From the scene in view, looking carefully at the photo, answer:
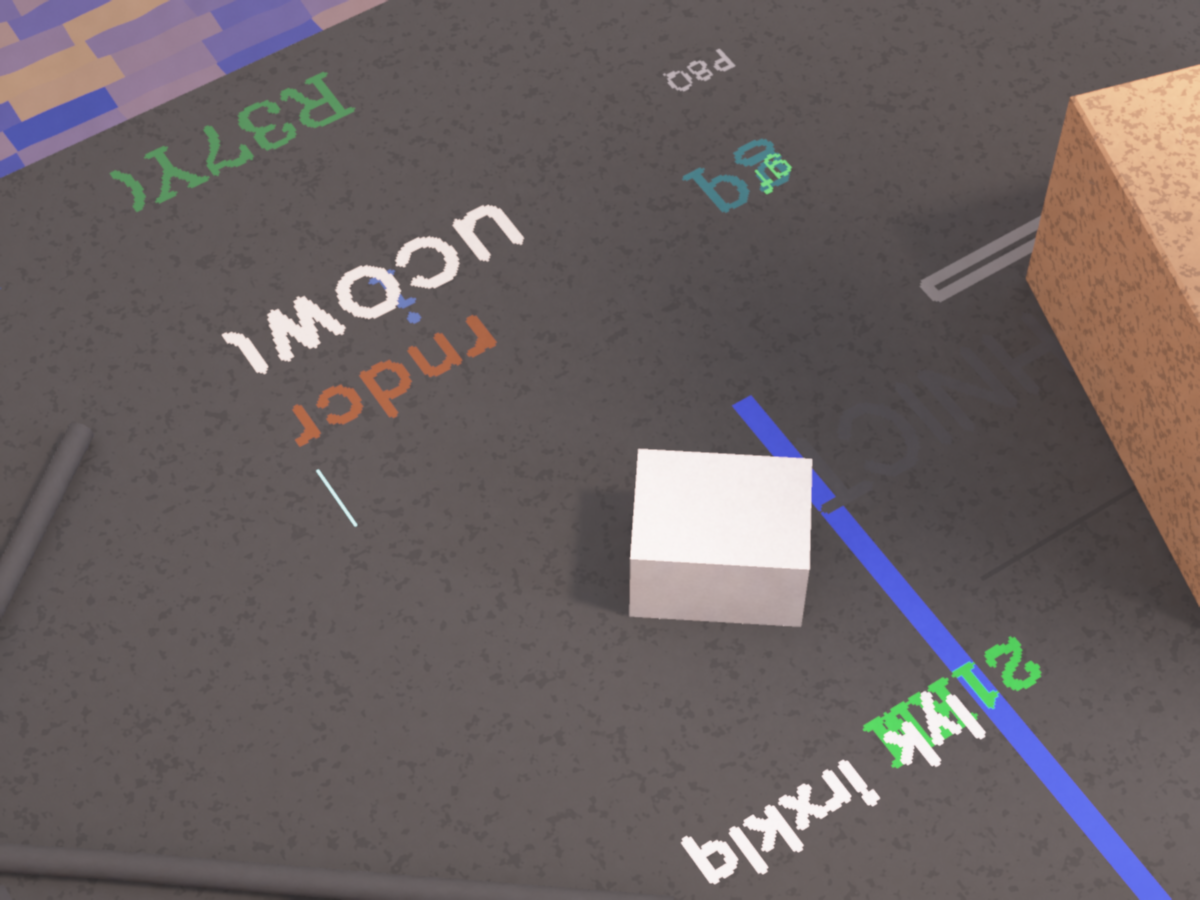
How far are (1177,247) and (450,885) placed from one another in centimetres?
20.4

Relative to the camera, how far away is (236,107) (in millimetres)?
614

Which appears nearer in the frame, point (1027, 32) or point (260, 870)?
point (260, 870)

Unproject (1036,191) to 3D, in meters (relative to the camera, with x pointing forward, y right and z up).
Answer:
(0.598, 0.111, 0.066)

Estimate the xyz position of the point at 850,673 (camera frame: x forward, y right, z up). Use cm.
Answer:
(52.2, 5.5, -4.9)

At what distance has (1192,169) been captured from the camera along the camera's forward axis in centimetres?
51.4

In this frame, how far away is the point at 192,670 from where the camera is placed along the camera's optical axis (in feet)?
1.72

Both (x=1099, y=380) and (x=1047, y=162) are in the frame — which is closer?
(x=1099, y=380)

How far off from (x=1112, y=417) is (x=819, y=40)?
14.1 centimetres

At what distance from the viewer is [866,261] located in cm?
58.6

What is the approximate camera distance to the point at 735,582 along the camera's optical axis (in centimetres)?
51.4

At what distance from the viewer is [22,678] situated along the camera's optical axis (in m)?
0.52

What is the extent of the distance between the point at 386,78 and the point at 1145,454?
221mm

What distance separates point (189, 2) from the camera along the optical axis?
1.46m

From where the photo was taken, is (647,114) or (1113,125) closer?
(1113,125)

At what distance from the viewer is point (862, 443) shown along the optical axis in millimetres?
556

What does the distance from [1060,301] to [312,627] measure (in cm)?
19.3
